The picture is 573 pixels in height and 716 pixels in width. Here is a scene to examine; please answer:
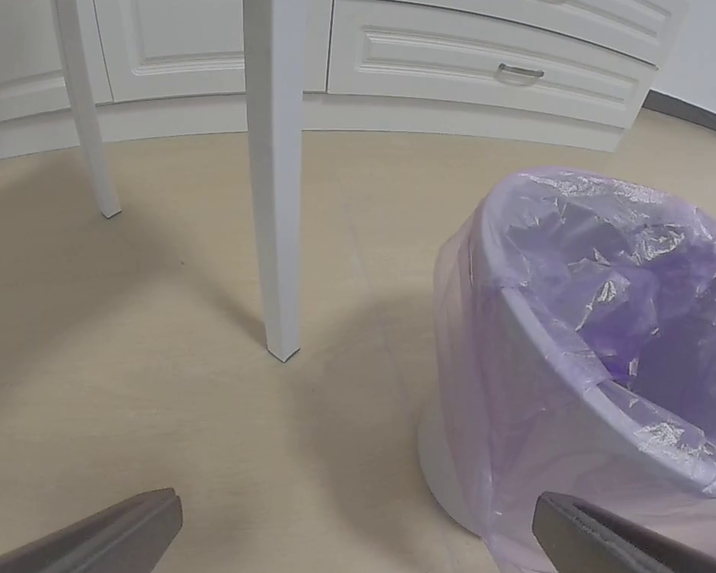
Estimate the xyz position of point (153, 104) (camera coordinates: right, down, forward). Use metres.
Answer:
(-0.383, -0.346, 0.650)

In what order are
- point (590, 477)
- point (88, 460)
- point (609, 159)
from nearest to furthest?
point (590, 477) → point (88, 460) → point (609, 159)

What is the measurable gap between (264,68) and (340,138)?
0.590m

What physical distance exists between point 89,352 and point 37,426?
0.318ft

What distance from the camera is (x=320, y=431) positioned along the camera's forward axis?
34.9 centimetres

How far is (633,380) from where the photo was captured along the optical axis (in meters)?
0.251

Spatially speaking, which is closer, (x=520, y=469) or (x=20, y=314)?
(x=520, y=469)

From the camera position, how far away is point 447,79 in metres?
0.728

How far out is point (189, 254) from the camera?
1.610 ft

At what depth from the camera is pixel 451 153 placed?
77.3 cm

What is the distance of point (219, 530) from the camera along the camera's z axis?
275 millimetres

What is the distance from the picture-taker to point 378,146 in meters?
0.754

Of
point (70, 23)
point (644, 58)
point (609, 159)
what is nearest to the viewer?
point (70, 23)

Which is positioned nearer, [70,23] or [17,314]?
[70,23]

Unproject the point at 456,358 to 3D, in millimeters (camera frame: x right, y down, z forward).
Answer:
(48, 35, 188)

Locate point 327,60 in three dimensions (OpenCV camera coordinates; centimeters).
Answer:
(-5.4, -41.5, 66.1)

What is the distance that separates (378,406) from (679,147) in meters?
1.553

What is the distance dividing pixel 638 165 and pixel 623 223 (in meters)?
0.939

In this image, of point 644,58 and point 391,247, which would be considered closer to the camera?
point 391,247

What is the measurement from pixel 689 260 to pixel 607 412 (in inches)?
7.94

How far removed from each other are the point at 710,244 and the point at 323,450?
0.358 m

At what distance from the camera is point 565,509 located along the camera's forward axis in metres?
0.073

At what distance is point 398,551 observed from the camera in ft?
0.921
